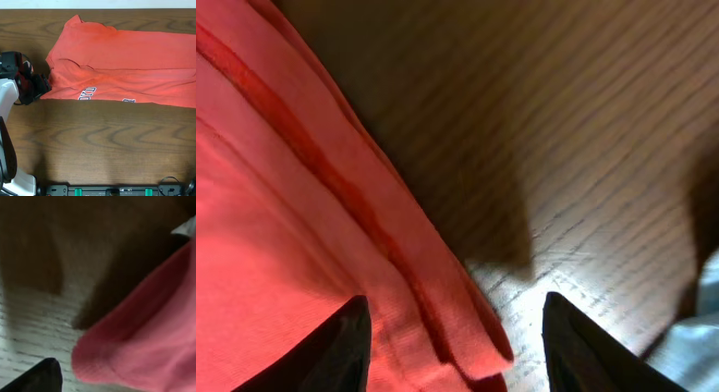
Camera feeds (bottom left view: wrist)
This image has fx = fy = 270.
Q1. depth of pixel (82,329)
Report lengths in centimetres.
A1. Somewhere near 13.4 cm.

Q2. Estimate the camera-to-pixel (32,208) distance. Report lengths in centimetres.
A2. Roughly 11.3 cm.

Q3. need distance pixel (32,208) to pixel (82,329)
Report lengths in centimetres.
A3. Around 5.8 cm, point to point.

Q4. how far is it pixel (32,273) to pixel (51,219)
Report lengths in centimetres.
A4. I'd say 2.4 cm.

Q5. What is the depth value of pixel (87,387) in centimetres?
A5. I'd say 14.5 cm.

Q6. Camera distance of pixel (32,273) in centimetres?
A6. Roughly 12.1 cm.

